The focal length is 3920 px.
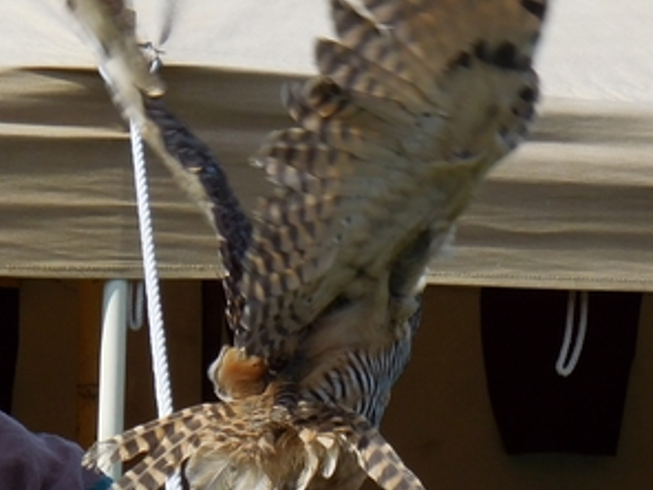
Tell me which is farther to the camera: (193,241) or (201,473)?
(193,241)

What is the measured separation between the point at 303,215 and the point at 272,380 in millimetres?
220

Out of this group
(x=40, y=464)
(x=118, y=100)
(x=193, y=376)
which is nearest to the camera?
(x=40, y=464)

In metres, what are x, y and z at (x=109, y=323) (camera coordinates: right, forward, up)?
(-0.31, 5.60, -0.11)

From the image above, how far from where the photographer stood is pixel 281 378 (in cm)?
478

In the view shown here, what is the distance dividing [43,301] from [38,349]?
0.12m

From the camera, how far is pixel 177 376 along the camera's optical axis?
974 centimetres

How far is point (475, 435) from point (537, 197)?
15.1 ft

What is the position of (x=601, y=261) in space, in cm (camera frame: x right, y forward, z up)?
(41, 585, -2)

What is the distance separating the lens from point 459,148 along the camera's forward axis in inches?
179

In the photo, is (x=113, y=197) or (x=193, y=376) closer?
(x=113, y=197)

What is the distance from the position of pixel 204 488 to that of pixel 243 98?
1.32 metres

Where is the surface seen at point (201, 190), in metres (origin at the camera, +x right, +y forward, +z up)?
(-0.16, 5.12, 0.07)

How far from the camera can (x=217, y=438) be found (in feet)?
14.3

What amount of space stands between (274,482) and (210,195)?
2.83 feet

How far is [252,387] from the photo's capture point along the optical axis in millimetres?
4748

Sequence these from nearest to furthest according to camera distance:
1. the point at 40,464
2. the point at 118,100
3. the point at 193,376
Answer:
1. the point at 40,464
2. the point at 118,100
3. the point at 193,376

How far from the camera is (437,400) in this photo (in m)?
10.2

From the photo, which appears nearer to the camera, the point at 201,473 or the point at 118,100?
the point at 201,473

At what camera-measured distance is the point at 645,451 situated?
35.4 feet

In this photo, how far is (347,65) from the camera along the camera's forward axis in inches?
177

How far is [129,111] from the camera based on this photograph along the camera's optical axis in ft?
17.6

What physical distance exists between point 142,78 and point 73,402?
445 centimetres
